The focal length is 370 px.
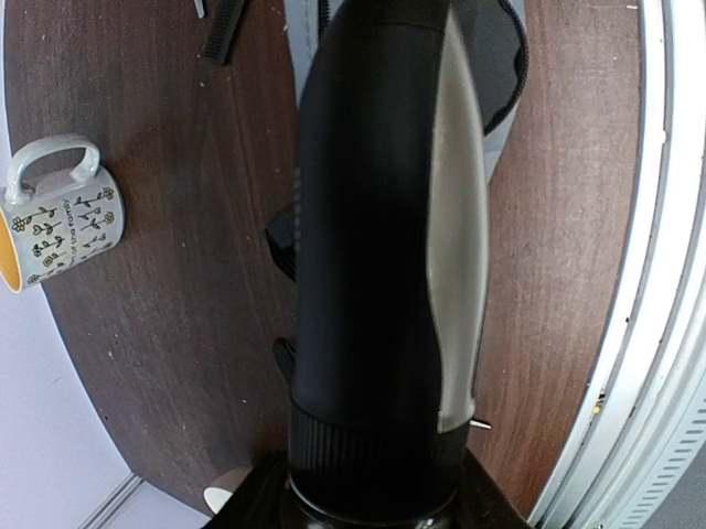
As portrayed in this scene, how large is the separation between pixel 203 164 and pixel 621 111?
27.1 centimetres

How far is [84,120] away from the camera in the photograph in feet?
0.900

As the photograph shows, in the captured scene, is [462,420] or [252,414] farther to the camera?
[252,414]

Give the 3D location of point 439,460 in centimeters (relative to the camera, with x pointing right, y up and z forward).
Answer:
(1.4, -3.4, 6.2)

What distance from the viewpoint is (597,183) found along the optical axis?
6.69 inches

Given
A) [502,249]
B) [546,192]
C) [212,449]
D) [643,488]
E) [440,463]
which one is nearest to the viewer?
[440,463]

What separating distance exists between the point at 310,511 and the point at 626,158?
210mm

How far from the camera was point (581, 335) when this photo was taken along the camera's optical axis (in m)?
0.205

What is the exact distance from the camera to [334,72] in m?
0.055

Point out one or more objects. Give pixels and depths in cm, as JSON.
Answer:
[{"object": "patterned mug", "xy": [61, 209], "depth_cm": 22.6}, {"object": "silvery-black clipper", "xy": [375, 243], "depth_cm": 5.5}]

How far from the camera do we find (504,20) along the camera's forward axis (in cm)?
7.5

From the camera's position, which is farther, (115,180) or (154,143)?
(115,180)

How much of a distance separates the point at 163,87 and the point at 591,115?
29.0 cm

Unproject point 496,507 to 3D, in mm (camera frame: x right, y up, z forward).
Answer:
(27, -47, 62)

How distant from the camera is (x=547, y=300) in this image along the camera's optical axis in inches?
8.05

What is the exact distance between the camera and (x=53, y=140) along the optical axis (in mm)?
199

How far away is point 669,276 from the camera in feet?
0.559

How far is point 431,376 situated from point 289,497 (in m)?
0.047
